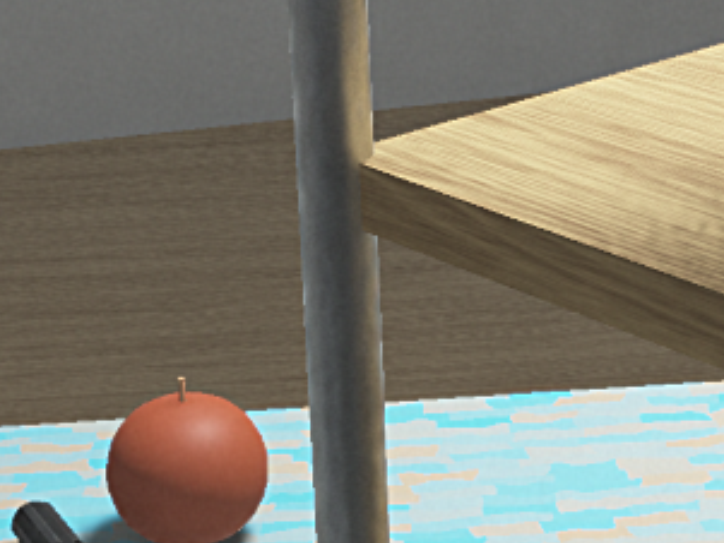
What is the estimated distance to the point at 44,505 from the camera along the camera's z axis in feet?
3.703

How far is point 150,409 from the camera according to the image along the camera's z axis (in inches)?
43.87

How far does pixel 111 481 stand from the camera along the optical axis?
1112 mm

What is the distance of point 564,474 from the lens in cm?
117.7

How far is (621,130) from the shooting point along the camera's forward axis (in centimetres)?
59.8

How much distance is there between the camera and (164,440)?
1098 millimetres
